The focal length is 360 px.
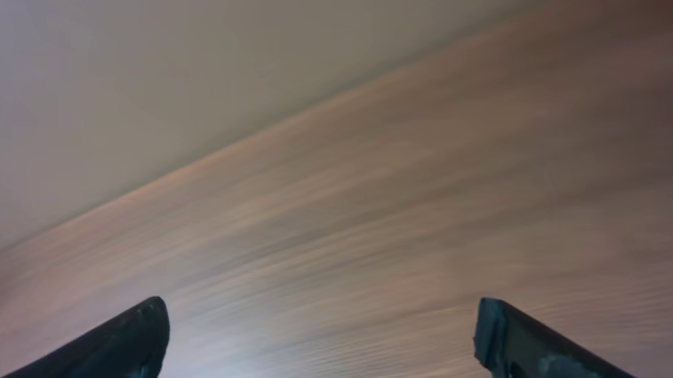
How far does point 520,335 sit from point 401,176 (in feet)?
0.99

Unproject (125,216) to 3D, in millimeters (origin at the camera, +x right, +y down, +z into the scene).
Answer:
(-337, 43, 563)

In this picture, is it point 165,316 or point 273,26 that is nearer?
point 165,316

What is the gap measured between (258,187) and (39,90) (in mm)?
329

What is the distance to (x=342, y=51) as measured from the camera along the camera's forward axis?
489mm

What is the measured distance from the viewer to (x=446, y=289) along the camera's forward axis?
285mm

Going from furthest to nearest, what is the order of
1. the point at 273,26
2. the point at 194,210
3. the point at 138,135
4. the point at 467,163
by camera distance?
the point at 138,135, the point at 194,210, the point at 273,26, the point at 467,163

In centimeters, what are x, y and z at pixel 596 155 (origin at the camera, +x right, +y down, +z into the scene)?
(21.6, -2.8, 30.1)

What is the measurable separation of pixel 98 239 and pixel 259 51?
15.26 inches

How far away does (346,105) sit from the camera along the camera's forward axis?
497mm

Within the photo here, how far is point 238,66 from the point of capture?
485 millimetres

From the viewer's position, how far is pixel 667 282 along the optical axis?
231 millimetres

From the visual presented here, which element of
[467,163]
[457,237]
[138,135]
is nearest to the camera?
[457,237]

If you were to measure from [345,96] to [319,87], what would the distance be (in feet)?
0.14

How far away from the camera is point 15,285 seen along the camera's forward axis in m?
0.58

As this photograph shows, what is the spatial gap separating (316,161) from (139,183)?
0.35 metres

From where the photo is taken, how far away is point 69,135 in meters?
0.53

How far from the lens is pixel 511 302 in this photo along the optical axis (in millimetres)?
261

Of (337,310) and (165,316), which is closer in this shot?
(165,316)

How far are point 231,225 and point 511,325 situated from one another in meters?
0.40

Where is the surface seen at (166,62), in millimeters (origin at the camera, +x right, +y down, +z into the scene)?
(-226, -168, 469)

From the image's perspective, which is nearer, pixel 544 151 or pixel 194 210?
pixel 544 151

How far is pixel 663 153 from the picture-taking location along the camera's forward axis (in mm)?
280
